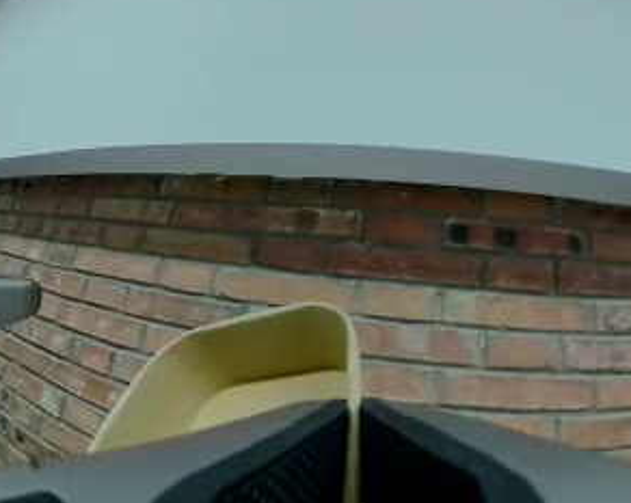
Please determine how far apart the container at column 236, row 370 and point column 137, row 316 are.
46.4 cm.

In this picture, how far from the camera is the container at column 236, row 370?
16.6 cm.

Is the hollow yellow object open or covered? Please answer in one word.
Open

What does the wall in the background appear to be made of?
Bricks and mortar

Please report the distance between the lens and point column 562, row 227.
42.3 cm.

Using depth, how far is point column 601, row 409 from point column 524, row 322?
17.9 cm.

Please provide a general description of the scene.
A pale yellow, hollow object is visible near the dark gripper at the bottom of the view. Behind it stands a reddish masonry wall, and a smooth, pale surface spans the top of the image.

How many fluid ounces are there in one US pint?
16 US fluid ounces

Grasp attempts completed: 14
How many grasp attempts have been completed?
14 grasp attempts

